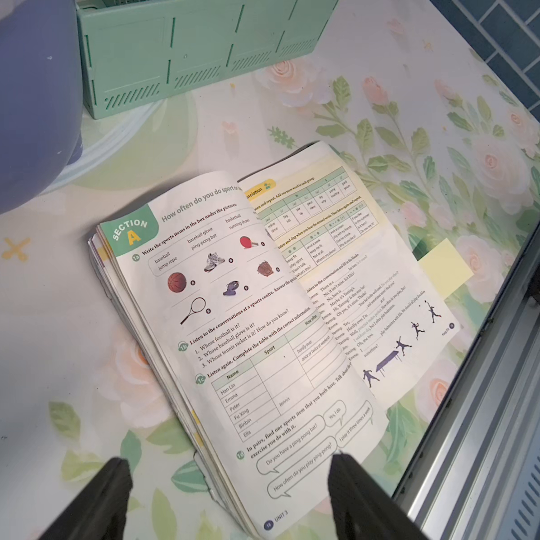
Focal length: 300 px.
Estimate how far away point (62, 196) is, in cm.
25.5
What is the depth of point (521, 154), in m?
0.483
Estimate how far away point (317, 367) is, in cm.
26.3
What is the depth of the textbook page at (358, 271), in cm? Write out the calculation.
Actual span ≈ 25.7 cm
Edge pixels: (285, 159), (424, 372)
Apparent span = √((424 − 285)² + (372 − 159)²) = 254 px
Depth = focal length × actual span ÷ apparent span = 300 × 25.7 ÷ 254 = 30.4 cm
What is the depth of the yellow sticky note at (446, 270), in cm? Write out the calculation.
Actual span ≈ 5.2 cm
Edge pixels: (431, 249), (458, 286)
Apparent span = √((458 − 431)² + (286 − 249)²) = 46 px
Depth = focal length × actual span ÷ apparent span = 300 × 5.2 ÷ 46 = 33.9 cm
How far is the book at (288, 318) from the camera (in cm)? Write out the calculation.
Actual span ≈ 27.4 cm
Edge pixels: (211, 173), (362, 459)
Apparent span = √((362 − 211)² + (459 − 173)²) = 323 px
Depth = focal length × actual span ÷ apparent span = 300 × 27.4 ÷ 323 = 25.4 cm
